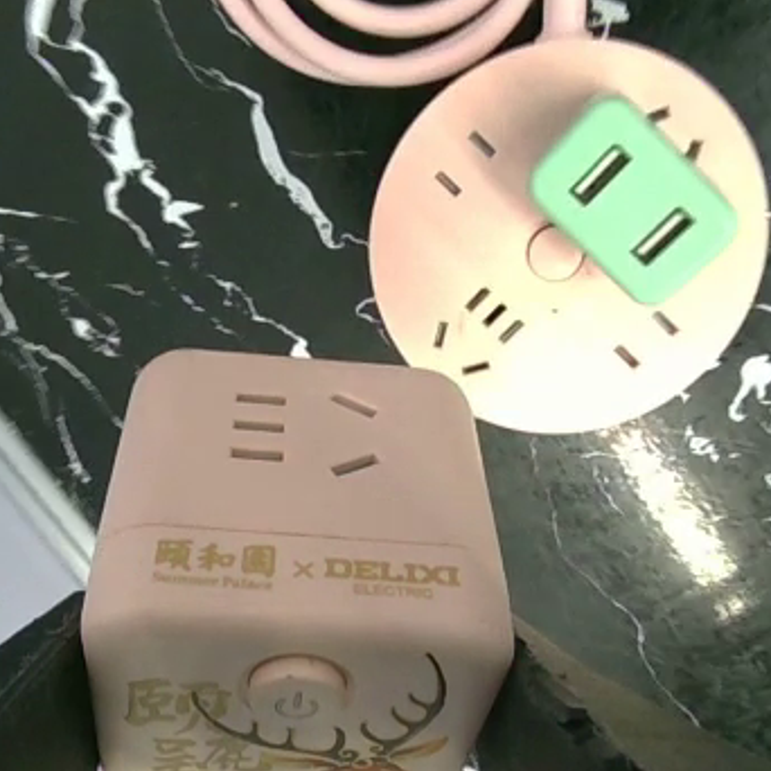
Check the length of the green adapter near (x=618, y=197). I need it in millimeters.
Estimated 39 millimeters.
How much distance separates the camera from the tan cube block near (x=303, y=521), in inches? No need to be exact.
I'd say 5 inches.
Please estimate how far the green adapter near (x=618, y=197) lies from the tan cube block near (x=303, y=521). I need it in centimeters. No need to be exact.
roughly 11 centimeters
